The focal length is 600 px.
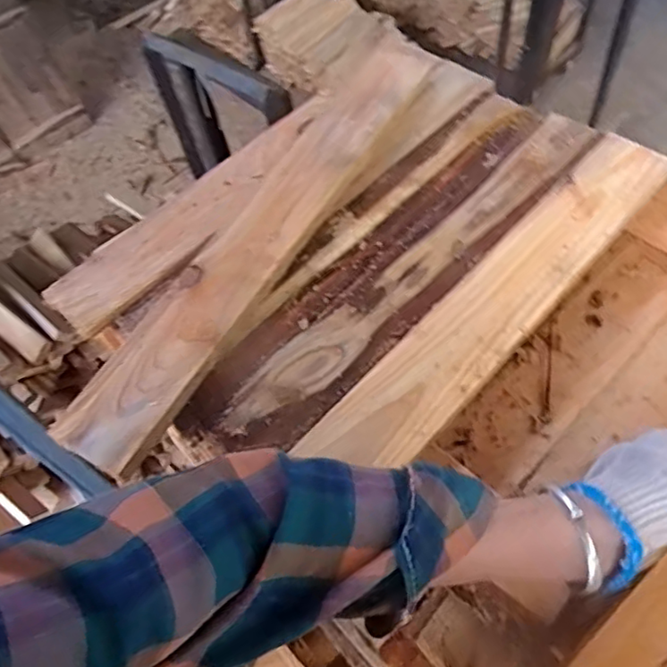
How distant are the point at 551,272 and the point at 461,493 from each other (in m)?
0.260

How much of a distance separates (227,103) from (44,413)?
80.4cm

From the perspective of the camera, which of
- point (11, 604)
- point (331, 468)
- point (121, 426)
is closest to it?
point (11, 604)

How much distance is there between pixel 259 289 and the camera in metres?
0.521

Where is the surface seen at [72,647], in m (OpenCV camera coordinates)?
(-0.099, 0.119, 0.230)

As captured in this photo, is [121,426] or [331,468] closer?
[331,468]

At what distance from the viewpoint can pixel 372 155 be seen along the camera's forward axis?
0.608m

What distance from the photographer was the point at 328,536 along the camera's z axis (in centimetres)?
31.1

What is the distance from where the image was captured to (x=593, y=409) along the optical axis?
48.8 cm

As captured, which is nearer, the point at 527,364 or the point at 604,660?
the point at 604,660

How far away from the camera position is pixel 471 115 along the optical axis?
0.644 m

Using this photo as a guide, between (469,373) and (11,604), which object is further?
(469,373)

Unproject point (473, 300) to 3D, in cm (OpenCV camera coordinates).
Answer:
(11.8, -2.8, 50.9)

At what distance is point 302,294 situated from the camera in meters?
0.529

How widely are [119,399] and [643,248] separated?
0.490 meters

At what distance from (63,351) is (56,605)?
1.107 m

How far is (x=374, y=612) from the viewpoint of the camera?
336 millimetres

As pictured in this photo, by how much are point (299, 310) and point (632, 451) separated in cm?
27.5

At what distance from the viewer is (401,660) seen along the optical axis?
0.434 meters

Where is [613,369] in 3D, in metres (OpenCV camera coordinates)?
(0.236, 0.031, 0.509)

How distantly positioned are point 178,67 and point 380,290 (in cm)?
107.5

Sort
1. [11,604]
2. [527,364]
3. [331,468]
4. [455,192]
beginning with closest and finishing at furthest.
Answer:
[11,604] < [331,468] < [527,364] < [455,192]

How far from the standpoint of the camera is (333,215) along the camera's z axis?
57.4 cm
